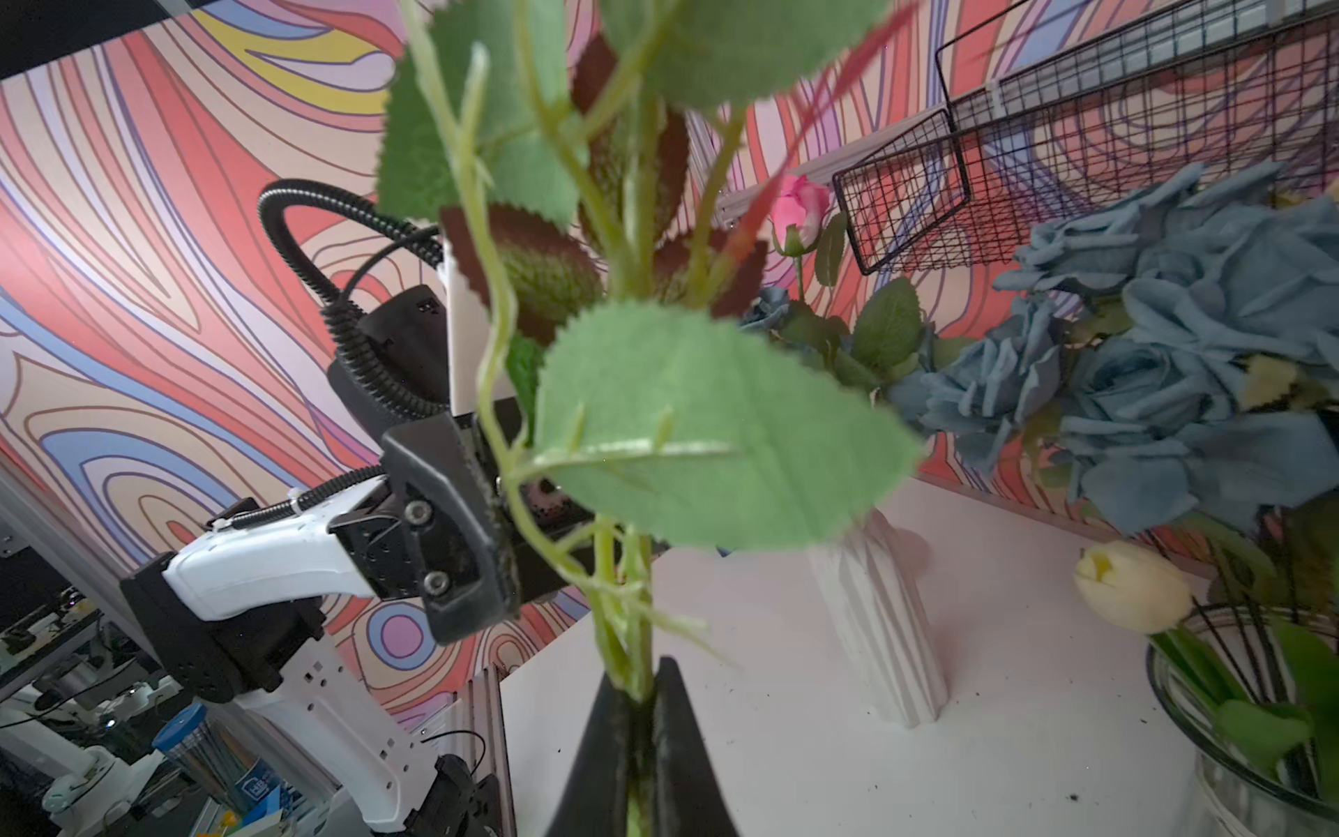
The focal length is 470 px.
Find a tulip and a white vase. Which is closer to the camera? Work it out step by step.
Tulip: at (1132, 585), depth ~ 18.7 cm
White vase: at (872, 597), depth ~ 40.5 cm
Compare the depths: 18.7 < 40.5
Answer: tulip
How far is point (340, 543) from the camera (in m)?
0.297
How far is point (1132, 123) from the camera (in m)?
0.366
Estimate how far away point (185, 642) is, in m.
0.347
